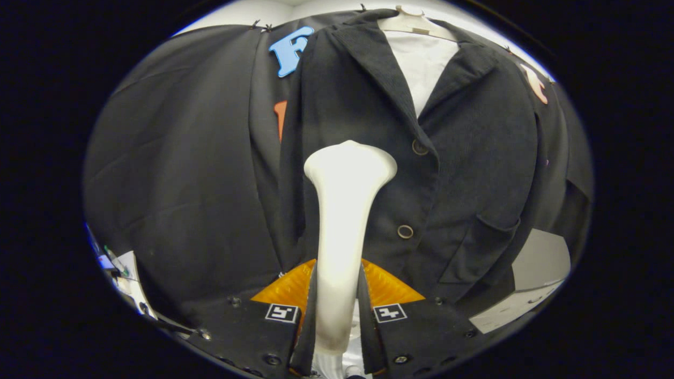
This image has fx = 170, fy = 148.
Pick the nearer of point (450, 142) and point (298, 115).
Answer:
point (450, 142)
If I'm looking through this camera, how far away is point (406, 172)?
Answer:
roughly 17.7 cm
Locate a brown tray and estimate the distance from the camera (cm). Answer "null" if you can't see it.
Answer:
null
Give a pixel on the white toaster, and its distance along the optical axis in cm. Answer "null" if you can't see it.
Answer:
null
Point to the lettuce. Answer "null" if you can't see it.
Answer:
null
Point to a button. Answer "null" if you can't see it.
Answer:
(420, 147)
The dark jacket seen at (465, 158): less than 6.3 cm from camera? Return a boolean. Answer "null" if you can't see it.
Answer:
false
